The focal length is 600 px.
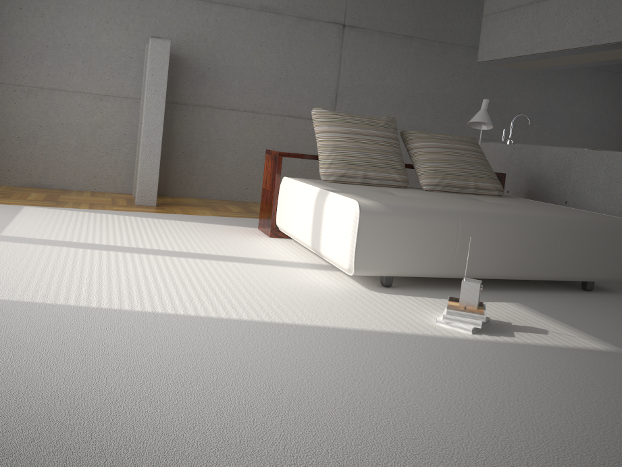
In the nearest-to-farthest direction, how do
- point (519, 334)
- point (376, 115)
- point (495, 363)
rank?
point (495, 363) → point (519, 334) → point (376, 115)

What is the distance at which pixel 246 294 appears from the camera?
3.20 m

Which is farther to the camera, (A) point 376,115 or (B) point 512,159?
(A) point 376,115

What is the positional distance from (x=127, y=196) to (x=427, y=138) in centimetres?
340

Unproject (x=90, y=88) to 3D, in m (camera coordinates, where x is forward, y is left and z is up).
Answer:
(6.49, 2.46, 1.61)

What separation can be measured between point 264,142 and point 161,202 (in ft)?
5.09

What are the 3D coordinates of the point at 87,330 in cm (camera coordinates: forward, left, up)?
(243, 89, -38)

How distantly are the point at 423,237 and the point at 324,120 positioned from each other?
170 centimetres

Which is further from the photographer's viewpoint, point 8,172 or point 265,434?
point 8,172

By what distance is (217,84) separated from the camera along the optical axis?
22.7ft

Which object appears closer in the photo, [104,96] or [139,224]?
[139,224]

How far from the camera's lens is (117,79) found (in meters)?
6.56

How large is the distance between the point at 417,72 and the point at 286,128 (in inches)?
76.9

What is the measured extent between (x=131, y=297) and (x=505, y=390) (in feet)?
5.67

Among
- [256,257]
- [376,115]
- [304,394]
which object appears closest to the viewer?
[304,394]

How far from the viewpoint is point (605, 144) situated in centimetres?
899

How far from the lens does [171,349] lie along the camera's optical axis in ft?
7.64

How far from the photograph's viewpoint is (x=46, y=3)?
6179 mm

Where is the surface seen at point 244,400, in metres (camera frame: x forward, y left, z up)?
(1.97, 0.21, -0.53)

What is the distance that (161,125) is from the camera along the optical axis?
5.90 meters

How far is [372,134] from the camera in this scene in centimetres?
492

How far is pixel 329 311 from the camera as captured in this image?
306 centimetres

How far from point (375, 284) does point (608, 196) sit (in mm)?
2694
